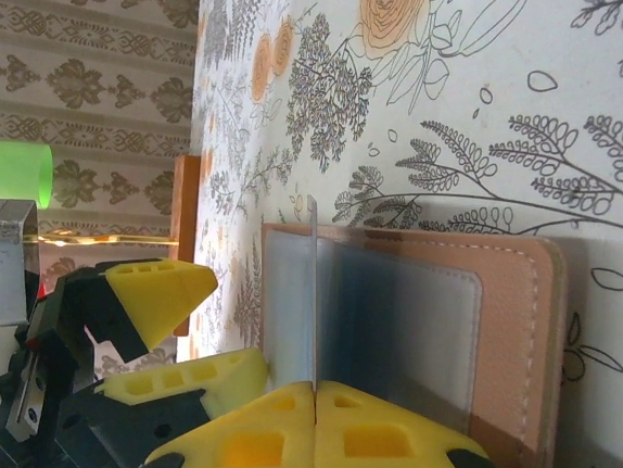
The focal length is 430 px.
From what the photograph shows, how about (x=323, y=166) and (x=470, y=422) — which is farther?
(x=323, y=166)

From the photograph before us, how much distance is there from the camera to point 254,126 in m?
0.265

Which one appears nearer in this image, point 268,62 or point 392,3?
point 392,3

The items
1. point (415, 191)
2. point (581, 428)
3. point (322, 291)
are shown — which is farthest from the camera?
point (322, 291)

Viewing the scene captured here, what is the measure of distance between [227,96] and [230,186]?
0.083 meters

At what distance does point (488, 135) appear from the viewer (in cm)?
8.7

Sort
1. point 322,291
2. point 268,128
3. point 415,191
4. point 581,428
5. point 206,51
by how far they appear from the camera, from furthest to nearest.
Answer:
point 206,51
point 268,128
point 322,291
point 415,191
point 581,428

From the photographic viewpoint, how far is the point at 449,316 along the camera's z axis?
84 mm

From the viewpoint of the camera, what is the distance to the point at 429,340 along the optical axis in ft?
0.297

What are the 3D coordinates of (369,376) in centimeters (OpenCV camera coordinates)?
(1.6, 3.8, 11.3)

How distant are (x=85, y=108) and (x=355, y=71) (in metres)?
0.595

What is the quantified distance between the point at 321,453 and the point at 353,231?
2.90 inches

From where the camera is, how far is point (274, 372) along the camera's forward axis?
17.7 centimetres

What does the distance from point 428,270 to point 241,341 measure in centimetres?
19.8

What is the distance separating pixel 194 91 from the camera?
1.851 feet

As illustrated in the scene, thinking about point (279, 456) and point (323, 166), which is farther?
point (323, 166)

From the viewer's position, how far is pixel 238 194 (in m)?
0.298

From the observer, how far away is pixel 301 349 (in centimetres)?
14.9

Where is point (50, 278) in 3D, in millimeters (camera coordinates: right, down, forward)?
(-385, 66, 616)

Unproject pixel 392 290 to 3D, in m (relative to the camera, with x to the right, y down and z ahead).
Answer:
(0.020, 0.014, 0.105)

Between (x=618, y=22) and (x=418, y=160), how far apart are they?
50 millimetres

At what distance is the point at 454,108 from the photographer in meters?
0.097
